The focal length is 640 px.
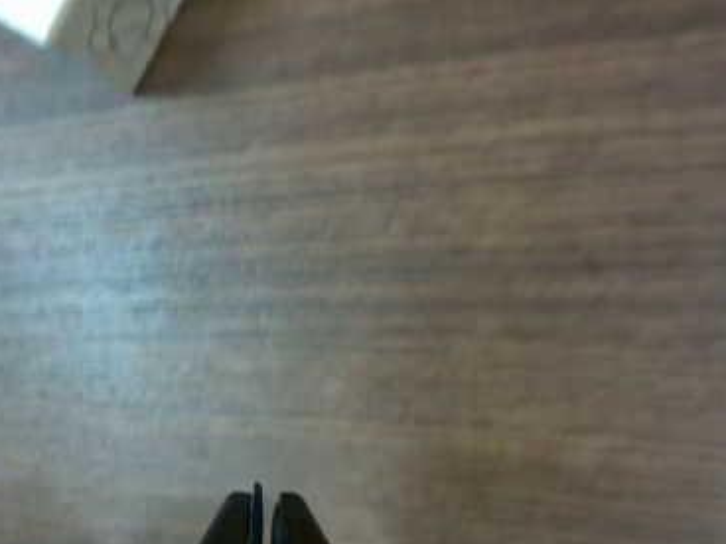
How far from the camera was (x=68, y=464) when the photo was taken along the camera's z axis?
0.133 m

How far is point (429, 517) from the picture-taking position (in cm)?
11.7

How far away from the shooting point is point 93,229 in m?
0.135

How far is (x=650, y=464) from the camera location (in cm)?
11.1

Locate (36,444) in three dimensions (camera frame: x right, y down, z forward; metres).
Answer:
(-0.074, 0.039, 0.135)

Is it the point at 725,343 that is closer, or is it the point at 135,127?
the point at 725,343

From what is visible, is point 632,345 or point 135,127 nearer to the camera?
point 632,345

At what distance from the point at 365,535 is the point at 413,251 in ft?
0.176

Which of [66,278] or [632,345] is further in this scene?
[66,278]

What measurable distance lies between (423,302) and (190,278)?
1.88 inches

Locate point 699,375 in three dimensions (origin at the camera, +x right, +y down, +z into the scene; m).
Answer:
(0.053, 0.017, 0.110)

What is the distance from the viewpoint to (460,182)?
0.120 meters

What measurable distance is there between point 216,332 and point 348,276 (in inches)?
1.16

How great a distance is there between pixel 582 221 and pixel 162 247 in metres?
0.081

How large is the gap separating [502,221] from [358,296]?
0.029m

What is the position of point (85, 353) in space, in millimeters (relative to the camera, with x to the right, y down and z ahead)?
(-61, 18, 134)

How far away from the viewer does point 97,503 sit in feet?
0.429

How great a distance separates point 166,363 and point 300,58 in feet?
0.223

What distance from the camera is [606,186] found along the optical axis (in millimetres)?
115

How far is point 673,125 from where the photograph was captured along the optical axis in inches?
4.47

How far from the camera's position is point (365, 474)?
120 mm
